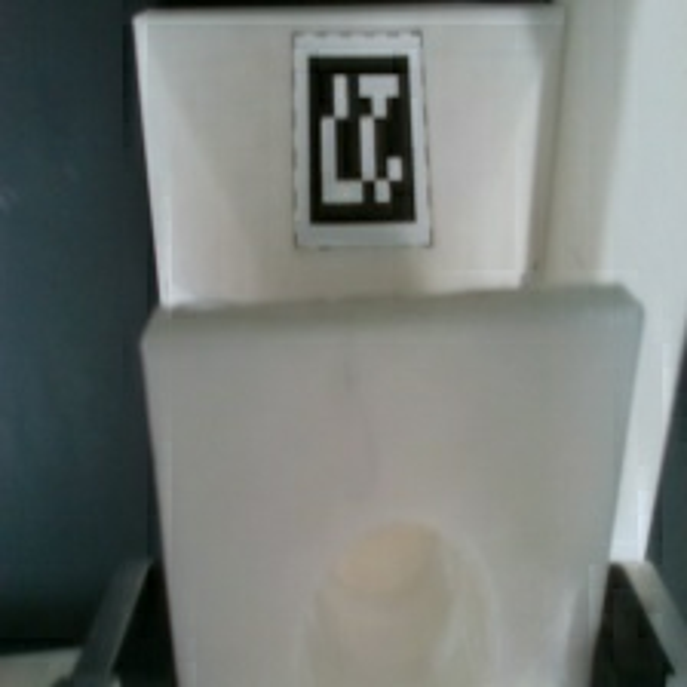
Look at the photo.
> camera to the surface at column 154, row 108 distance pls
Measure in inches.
4.1 inches
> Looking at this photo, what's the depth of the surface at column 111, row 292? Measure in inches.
4.5 inches
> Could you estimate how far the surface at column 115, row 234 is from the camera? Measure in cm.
11.2 centimeters
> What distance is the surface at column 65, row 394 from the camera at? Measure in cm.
12.0 centimeters
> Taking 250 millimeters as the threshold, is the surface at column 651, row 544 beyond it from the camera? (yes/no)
no
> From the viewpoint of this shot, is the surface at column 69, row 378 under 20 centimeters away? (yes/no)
yes
